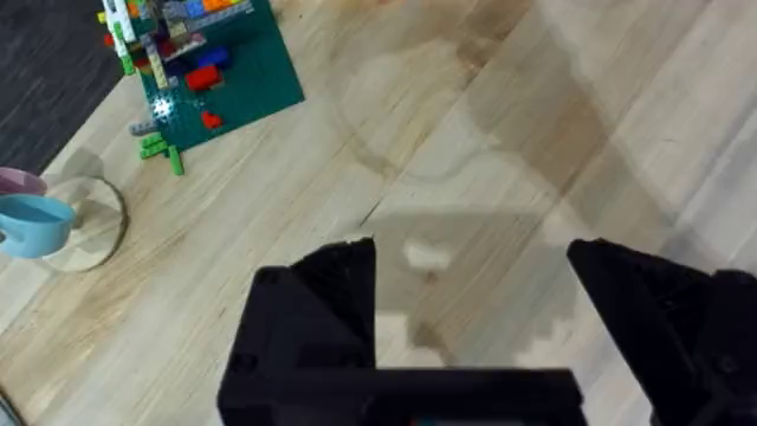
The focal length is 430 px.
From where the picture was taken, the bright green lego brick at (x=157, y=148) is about 45 cm away.
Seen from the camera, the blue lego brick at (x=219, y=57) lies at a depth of 44 cm.
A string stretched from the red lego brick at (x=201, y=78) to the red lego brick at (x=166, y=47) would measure 4 cm.
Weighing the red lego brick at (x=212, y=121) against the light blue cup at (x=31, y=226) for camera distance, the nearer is the light blue cup.
